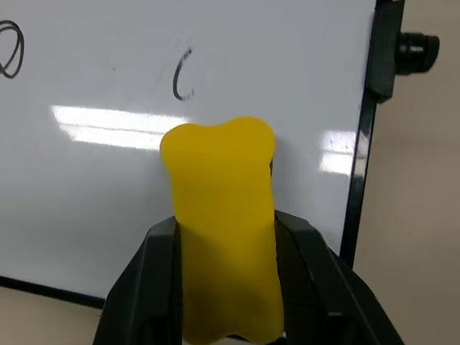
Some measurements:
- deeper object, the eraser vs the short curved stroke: the short curved stroke
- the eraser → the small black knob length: 0.09 m
